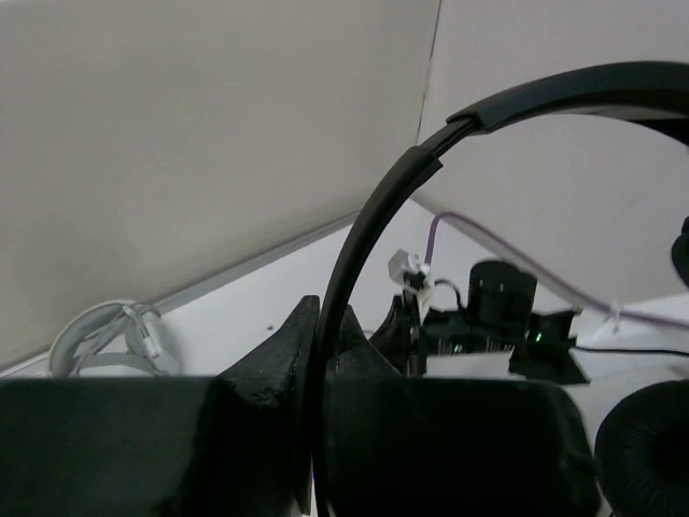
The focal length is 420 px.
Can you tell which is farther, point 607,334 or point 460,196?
point 460,196

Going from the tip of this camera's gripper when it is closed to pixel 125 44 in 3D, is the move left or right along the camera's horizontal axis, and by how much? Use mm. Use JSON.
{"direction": "left", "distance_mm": 272}

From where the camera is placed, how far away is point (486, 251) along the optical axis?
983 millimetres

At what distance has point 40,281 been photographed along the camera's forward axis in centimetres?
64.0

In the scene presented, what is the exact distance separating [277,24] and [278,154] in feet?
0.739

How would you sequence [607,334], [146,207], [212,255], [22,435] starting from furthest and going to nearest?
1. [212,255]
2. [146,207]
3. [607,334]
4. [22,435]

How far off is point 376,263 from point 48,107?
62.7cm

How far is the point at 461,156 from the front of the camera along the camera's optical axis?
3.207 ft

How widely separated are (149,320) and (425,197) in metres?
0.746

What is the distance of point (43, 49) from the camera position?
0.480 metres

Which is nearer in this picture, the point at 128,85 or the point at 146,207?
the point at 128,85

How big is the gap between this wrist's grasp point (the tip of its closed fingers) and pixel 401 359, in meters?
0.399

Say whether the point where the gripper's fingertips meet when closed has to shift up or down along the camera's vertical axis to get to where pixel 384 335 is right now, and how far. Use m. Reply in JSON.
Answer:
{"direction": "down", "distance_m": 0.075}

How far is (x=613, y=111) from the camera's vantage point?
84 millimetres

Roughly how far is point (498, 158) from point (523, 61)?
19.6 cm

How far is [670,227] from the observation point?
693 mm

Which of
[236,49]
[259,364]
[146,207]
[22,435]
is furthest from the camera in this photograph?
[146,207]

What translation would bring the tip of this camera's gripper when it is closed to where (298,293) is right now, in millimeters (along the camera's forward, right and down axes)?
(695, -85, 45)

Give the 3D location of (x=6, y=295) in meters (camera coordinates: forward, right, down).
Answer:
(0.621, -0.501, 0.049)

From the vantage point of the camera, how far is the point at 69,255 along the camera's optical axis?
648 mm

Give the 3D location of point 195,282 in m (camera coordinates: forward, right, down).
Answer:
(0.854, -0.302, 0.041)

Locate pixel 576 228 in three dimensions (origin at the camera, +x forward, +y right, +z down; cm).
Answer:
(82.4, 45.5, -6.6)

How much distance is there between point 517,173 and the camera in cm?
88.1

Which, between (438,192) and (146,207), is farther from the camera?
(438,192)

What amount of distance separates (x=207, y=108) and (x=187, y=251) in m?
0.274

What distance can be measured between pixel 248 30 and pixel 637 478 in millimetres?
681

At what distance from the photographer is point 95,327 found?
693 millimetres
